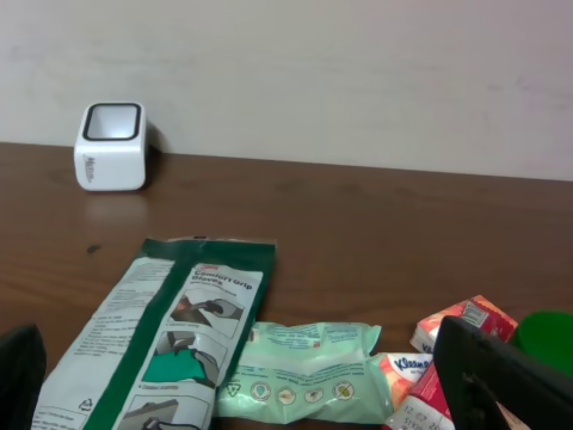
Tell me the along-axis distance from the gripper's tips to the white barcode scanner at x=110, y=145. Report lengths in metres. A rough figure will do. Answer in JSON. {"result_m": 0.41}
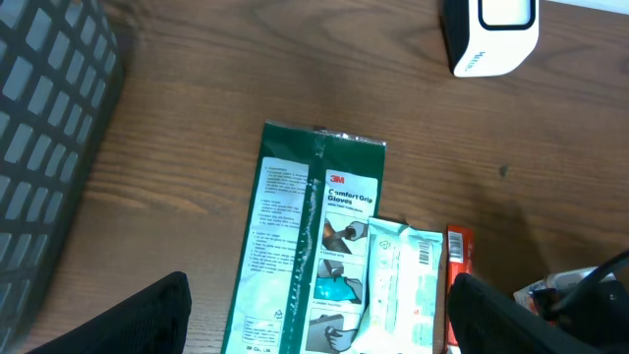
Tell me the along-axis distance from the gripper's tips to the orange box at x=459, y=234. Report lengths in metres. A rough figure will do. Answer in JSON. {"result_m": 0.22}
